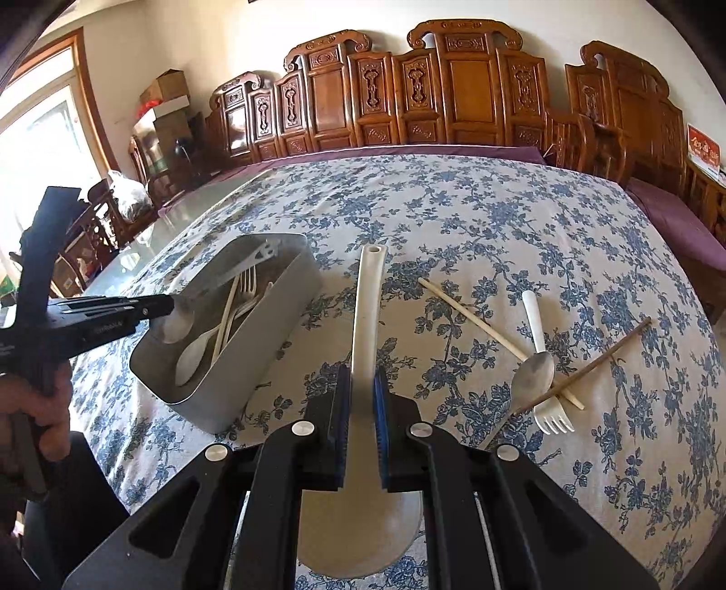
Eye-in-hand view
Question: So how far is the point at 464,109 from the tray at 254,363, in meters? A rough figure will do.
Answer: It comes to 1.26 meters.

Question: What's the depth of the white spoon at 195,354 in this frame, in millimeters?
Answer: Close to 238 millimeters.

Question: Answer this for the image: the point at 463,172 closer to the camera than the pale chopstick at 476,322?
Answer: no

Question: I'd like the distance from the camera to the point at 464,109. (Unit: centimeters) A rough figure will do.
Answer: Somewhere near 93 centimeters.

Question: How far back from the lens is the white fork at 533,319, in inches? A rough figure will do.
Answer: 8 inches.

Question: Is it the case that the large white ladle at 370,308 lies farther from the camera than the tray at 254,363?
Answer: no

